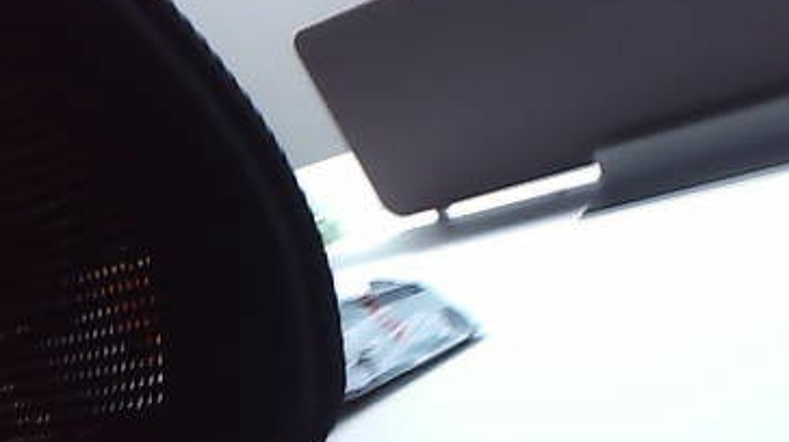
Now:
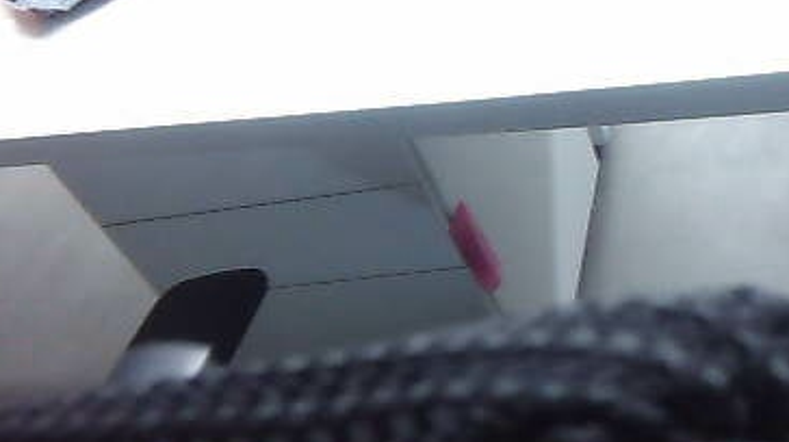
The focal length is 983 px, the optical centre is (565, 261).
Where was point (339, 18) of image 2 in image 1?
[534, 432]
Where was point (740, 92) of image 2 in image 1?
out of view
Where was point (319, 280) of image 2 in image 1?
out of view
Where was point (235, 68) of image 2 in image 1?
out of view
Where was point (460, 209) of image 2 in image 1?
out of view
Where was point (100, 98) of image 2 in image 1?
out of view
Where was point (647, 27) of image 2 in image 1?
out of view
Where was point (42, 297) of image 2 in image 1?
out of view
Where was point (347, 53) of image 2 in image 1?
out of view
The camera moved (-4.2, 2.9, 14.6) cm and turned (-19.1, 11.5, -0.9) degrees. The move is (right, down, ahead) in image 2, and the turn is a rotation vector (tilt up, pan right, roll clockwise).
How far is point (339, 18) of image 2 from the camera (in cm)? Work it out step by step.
In image 1: (534, 432)
Lens distortion: small
With the camera's turn undone = (534, 432) rotated by (19.1, -11.5, 0.9) degrees = (331, 98)
Shift in y = 98 - 18 = 80 px
Pixels from centre = 98 - 261 = -163 px
Depth = (focal length × move down - pixels from centre × move ahead) / shift = (983 × 2.9 - (-163) × 14.6) / 80 = (2850.7 - (-2379.8)) / 80 = 5230.5 / 80 = 65.4 cm
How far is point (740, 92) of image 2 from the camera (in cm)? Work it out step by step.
In image 1: out of view, so can't triangulate
Depth by eye ≈ 48.7 cm
